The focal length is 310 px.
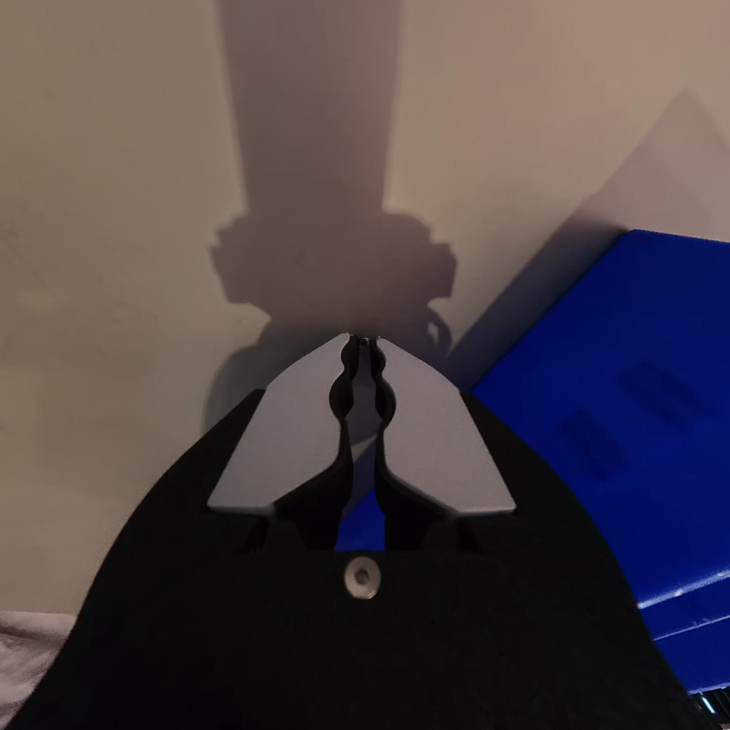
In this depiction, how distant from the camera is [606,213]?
11.9 centimetres

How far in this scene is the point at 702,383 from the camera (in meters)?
0.078

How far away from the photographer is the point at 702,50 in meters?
0.093

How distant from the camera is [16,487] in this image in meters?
0.184

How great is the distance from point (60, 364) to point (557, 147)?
0.219 metres

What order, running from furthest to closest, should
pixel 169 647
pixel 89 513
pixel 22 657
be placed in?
pixel 22 657 → pixel 89 513 → pixel 169 647

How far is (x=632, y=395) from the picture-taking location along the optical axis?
91mm

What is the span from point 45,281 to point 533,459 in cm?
17.7

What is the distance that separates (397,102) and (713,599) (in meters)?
0.315

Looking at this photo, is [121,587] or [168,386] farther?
[168,386]

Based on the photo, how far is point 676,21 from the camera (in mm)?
89

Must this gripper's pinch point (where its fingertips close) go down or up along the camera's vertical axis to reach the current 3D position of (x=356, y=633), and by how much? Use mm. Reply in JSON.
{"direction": "down", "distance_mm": 48}

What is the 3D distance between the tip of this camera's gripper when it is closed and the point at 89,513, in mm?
222

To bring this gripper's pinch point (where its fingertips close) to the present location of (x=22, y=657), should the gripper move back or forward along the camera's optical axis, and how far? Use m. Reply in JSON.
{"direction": "forward", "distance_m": 0.165}

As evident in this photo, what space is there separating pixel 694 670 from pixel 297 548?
0.950ft

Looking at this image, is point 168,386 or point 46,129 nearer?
point 46,129

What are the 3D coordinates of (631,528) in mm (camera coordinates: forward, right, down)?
(77, 67, 41)

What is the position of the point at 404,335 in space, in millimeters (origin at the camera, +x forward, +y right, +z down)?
(145, 19, -14)

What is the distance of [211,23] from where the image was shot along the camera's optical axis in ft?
0.270

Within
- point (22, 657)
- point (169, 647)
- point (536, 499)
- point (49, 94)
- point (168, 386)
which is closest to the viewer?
point (169, 647)

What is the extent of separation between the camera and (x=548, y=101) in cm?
9.8

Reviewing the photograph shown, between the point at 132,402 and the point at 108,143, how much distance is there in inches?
4.42

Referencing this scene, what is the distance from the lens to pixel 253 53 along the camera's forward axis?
3.39 inches

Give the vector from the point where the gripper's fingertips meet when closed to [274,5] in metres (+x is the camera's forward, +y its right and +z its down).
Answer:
(-0.061, -0.024, -0.085)

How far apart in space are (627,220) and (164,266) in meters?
0.182

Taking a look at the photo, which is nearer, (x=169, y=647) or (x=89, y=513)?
(x=169, y=647)

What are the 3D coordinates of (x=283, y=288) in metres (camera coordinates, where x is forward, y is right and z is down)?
(0.126, -0.034, -0.032)
